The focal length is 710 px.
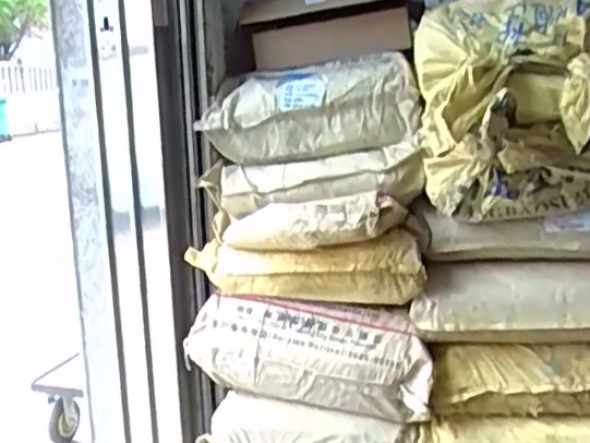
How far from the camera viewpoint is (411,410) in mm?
1279

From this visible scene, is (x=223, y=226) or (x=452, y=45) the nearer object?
(x=452, y=45)

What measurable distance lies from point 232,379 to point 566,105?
77.3cm

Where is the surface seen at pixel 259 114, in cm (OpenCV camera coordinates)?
(-6.5, -19.2, 127.6)

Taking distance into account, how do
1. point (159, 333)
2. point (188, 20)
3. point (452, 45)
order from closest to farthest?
point (452, 45)
point (188, 20)
point (159, 333)

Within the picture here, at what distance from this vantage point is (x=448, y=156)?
1.195m

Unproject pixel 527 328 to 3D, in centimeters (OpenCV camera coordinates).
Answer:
(38.9, 18.0, 119.6)

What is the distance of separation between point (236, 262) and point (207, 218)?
0.333 feet

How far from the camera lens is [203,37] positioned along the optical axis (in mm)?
1302

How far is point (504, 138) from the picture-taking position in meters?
1.094

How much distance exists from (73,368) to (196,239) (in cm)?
71.9

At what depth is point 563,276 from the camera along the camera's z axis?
122.9 centimetres

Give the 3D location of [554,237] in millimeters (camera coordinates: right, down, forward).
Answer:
(441, 27, 1213)

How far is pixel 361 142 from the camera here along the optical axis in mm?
1291

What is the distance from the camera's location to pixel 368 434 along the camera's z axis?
131.5cm

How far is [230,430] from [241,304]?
0.252 metres

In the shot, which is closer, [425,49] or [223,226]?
[425,49]

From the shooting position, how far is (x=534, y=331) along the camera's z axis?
121.2 centimetres

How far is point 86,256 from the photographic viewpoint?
143.9cm

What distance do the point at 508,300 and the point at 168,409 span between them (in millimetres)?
703

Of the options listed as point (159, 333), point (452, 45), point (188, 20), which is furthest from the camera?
point (159, 333)

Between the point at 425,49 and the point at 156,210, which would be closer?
the point at 425,49

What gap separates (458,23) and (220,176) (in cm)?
49.4
